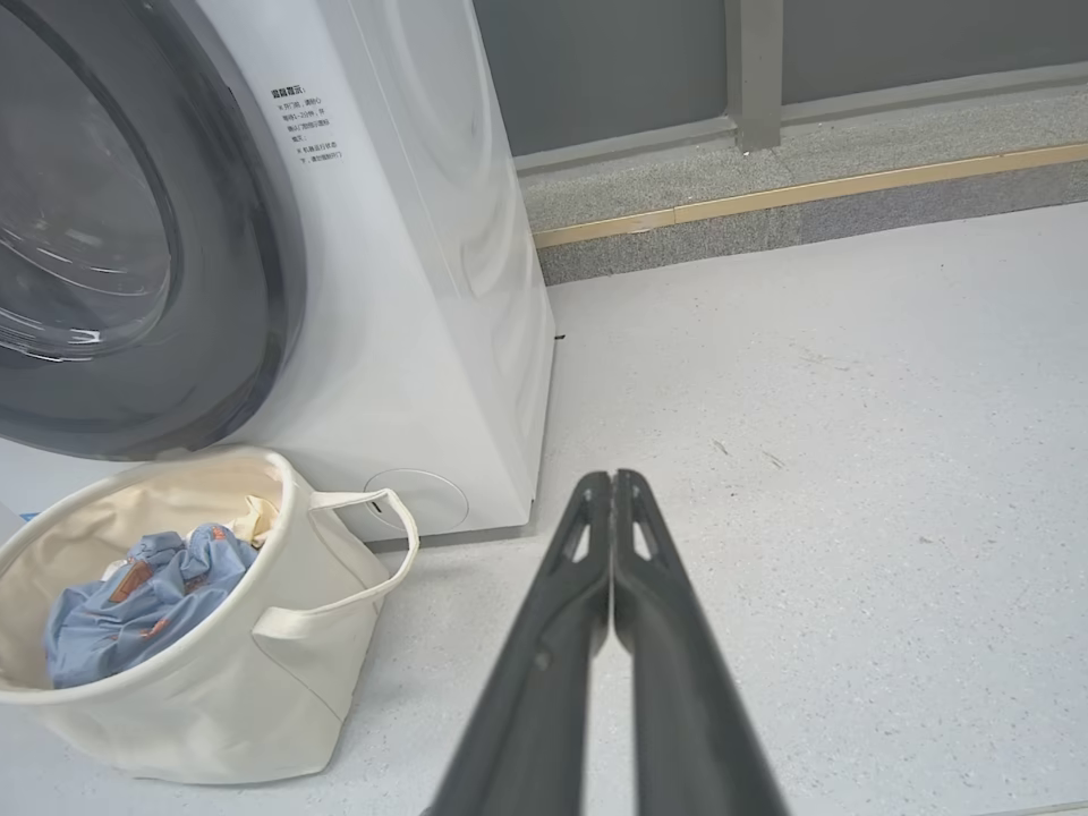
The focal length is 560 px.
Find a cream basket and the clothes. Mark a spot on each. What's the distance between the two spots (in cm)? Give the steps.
Cream basket: pixel (207, 702), depth ≈ 39.5 cm
Clothes: pixel (134, 606), depth ≈ 42.8 cm
Gap in the image plane ≈ 10.0 cm
Depth gap = 42.8 − 39.5 = 3.3 cm
Total distance = √(gap in the image plane² + depth gap²) = √(10.0² + 3.3²) = 10.5 cm
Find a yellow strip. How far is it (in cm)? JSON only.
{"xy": [912, 175], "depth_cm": 101.9}
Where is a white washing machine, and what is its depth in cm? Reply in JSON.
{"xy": [425, 339], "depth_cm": 47.7}
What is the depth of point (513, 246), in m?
0.71
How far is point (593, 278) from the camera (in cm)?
114.1
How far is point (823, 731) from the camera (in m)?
0.46
